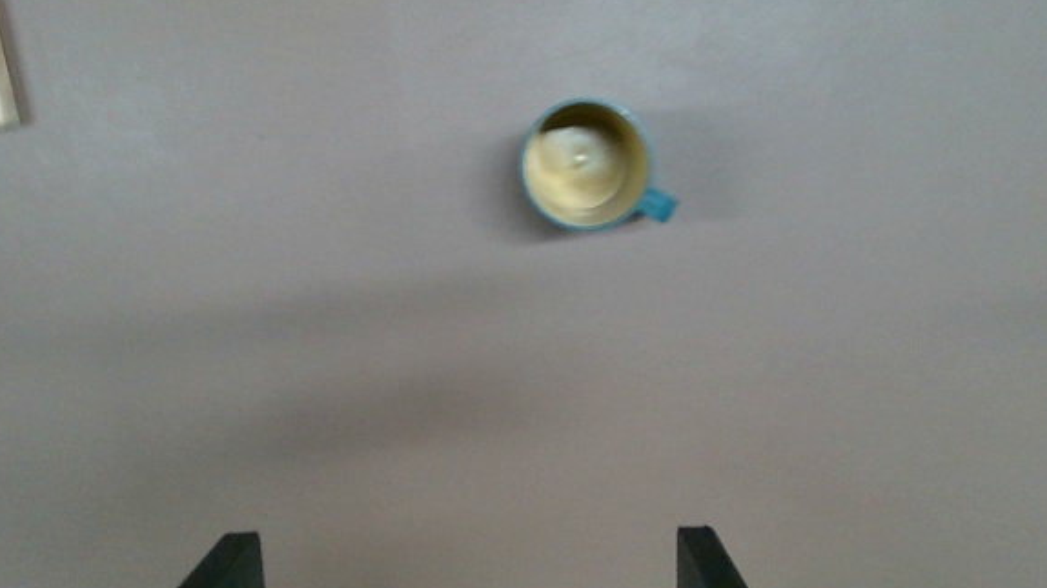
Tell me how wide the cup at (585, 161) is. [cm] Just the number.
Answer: 9.5
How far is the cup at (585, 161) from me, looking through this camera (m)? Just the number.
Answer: 0.531
